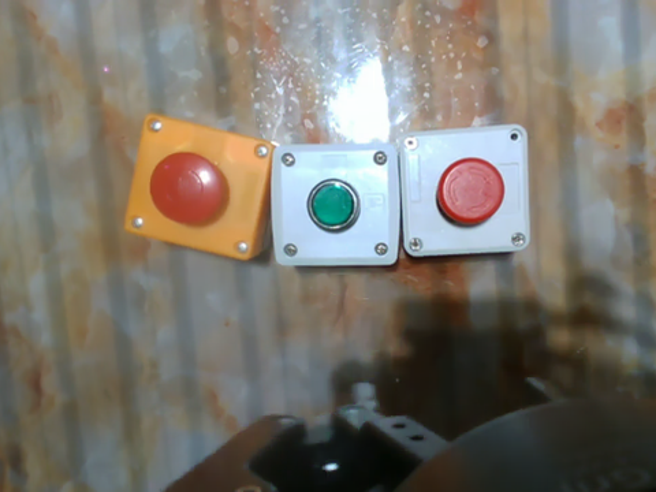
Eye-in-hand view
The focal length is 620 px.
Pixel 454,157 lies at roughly 351 mm from the camera.
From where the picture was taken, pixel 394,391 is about 437 mm away.
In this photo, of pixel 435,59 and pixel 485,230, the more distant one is pixel 435,59.
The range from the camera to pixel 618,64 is 404 mm.
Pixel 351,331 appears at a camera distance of 435 mm.
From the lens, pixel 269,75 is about 423 mm away.
